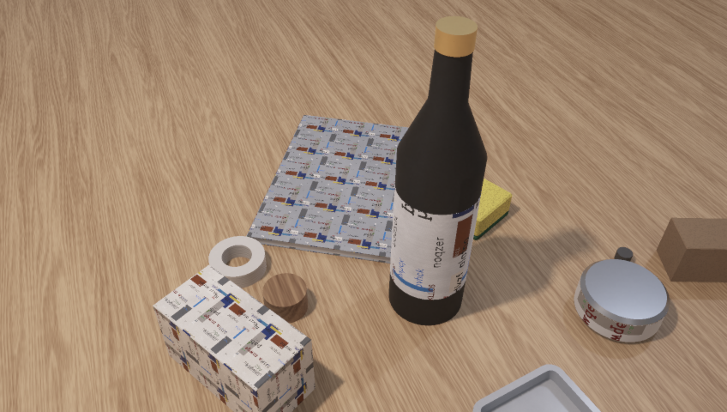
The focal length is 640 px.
**Question:** Estimate how far the box seen at (x=236, y=345) lies from the bottle seen at (x=438, y=186) in the physical scene. Report lengths in millimetres. A rough figure will do. Spell it out.
**Answer:** Two hundred ten millimetres.

**Question:** Estimate how far the book seen at (x=333, y=190) lies from the cap seen at (x=623, y=254) in the physical scene. Report lengths in millimetres. A rough figure will do. Spell it out.
**Answer:** Three hundred thirty-five millimetres.

**Question:** Estimate how far the spot at (x=597, y=251) lies from the spot at (x=659, y=211) in the physical scene. Report lengths in millimetres. A rough figure will do. Spell it out.
**Answer:** One hundred fourteen millimetres.

**Question:** Estimate how far the spot at (x=413, y=319) lies from the spot at (x=360, y=14) in the physical scene. Report lengths in millimetres. A rough figure will do. Spell it out.
**Answer:** Six hundred ninety millimetres.

**Question:** Estimate how far the spot at (x=50, y=24) lies from the spot at (x=435, y=277) in the physical scene. Report lengths in millimetres. A rough figure will do. Spell it out.
**Answer:** Eight hundred eighty-five millimetres.

**Question:** Between the spot at (x=413, y=319) and the bottle seen at (x=438, y=186), which is further from where the shot was taken?
**Answer:** The spot at (x=413, y=319).

**Question:** The cap seen at (x=623, y=254) or the box seen at (x=236, y=345): which one is farther away from the camera?
**Answer:** The cap.

**Question:** Camera-to-book seen at (x=333, y=190) range? Report lengths in millimetres. A rough figure will do. Spell it out.
**Answer:** Seven hundred sixty-seven millimetres.

